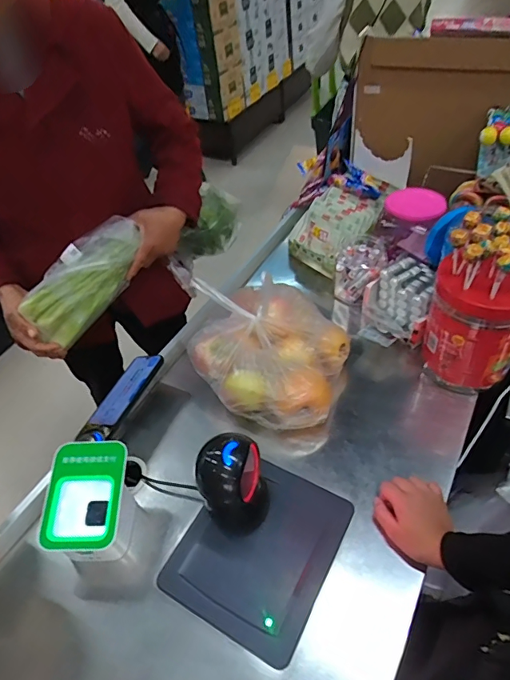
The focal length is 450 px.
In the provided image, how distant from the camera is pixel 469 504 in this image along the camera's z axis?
860 mm

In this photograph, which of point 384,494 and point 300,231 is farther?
point 300,231

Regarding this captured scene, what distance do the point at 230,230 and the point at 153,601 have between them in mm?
817

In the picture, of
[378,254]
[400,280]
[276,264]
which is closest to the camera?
[400,280]

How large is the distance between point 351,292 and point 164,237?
1.323 feet

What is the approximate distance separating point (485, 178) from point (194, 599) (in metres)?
0.86

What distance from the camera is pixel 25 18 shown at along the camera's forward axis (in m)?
0.69

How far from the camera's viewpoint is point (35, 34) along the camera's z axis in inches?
27.92

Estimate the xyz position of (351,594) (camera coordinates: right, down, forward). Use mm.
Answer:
(125, 330, 582)

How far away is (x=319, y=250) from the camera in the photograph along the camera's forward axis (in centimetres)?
101.5

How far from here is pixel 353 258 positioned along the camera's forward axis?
924mm

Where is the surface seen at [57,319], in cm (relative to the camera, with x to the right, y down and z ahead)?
(-37.1, -3.8, 84.1)

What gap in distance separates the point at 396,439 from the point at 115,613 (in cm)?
47.8

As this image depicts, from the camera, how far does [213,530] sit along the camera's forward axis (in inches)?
25.46

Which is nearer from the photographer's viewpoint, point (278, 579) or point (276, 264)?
point (278, 579)

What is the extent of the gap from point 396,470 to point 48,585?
52.6 centimetres

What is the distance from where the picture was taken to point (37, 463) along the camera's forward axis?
1.64 m

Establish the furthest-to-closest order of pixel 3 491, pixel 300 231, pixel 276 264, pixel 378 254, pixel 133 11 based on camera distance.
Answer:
pixel 133 11 > pixel 3 491 > pixel 276 264 > pixel 300 231 > pixel 378 254

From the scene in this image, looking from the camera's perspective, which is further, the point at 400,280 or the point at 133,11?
the point at 133,11

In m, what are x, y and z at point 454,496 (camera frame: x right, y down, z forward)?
(0.395, 0.309, 0.888)

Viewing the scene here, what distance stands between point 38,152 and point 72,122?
0.09 m

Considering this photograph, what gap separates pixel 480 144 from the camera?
2.722 ft

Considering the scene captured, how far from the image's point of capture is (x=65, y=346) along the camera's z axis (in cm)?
87.4
